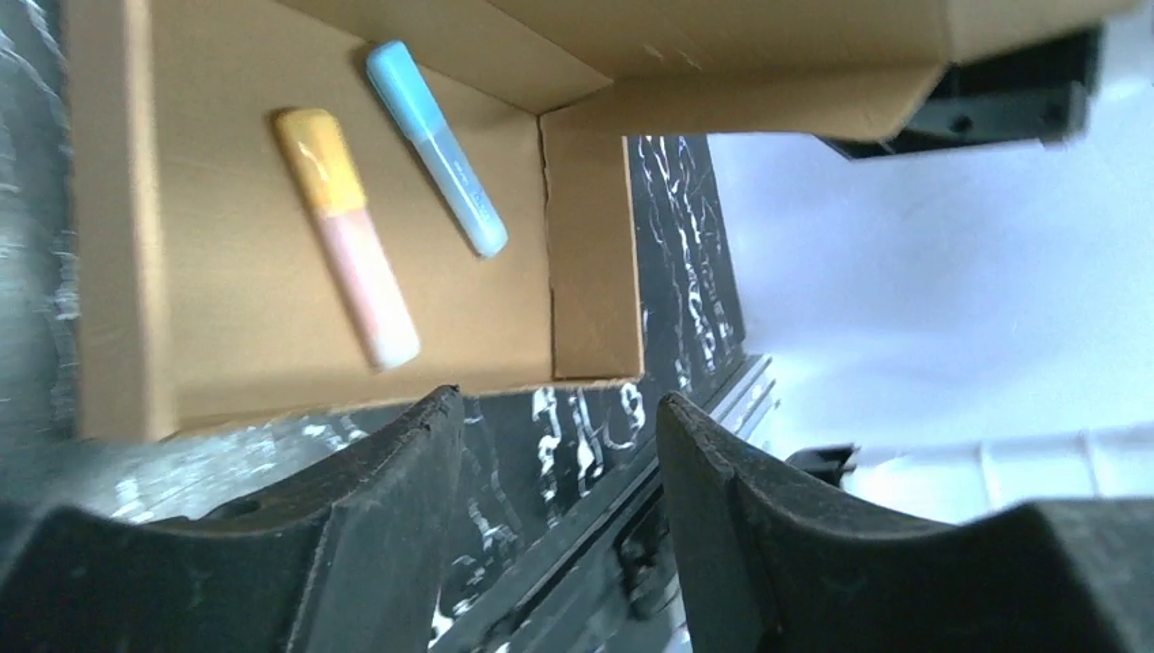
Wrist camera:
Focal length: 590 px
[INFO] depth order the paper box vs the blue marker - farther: blue marker
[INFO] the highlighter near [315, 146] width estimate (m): 0.022
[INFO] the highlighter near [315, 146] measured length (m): 0.118
